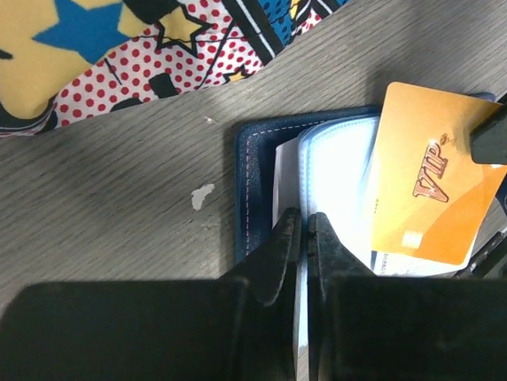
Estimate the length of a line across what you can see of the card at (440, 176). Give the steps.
Physical size ≈ 5.2 cm
Opposite edges: (373, 164), (497, 187)
Size in the image = √((497 − 373)² + (187 − 164)²) = 126 px
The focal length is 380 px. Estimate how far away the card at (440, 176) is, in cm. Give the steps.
Distance from the camera = focal length × physical size ÷ size in the image = 380 × 5.2 ÷ 126 = 15.7 cm
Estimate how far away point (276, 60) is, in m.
0.126
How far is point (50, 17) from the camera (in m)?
0.055
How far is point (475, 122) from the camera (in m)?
0.144
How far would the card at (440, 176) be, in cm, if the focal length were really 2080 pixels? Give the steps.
Distance from the camera = focal length × physical size ÷ size in the image = 2080 × 5.2 ÷ 126 = 85.8 cm
